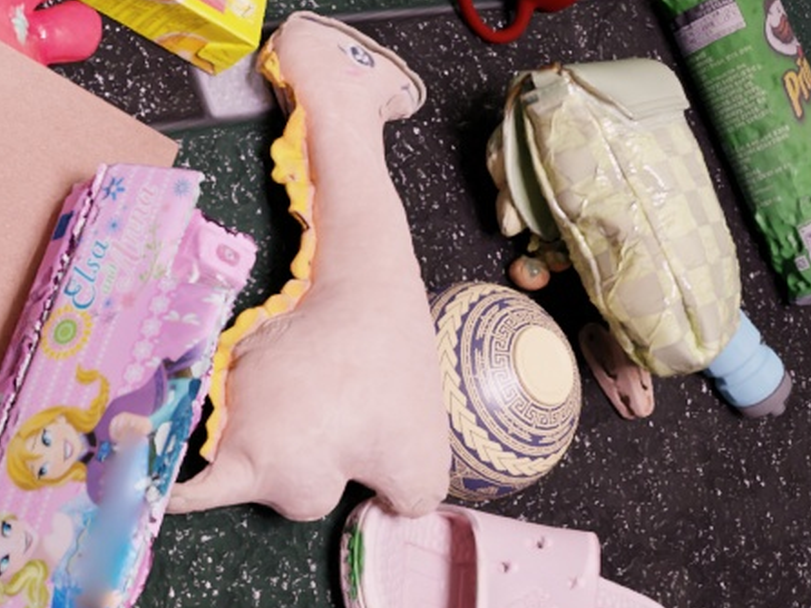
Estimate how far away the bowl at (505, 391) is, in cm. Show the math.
Edge pixels: (479, 281), (500, 497)
Actual span: about 11.1 cm
Apparent span = sqrt((500 - 479)^2 + (497 - 281)^2) = 217 px
Focal length: about 1660 px
Depth = focal length * actual span / apparent span = 1660 * 11.1 / 217 = 84.9 cm
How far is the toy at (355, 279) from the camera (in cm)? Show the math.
Edge pixels: (387, 48), (291, 520)
Actual span: about 22.8 cm
Apparent span = sqrt((387 - 291)^2 + (520 - 48)^2) = 482 px
Depth = focal length * actual span / apparent span = 1660 * 22.8 / 482 = 78.5 cm
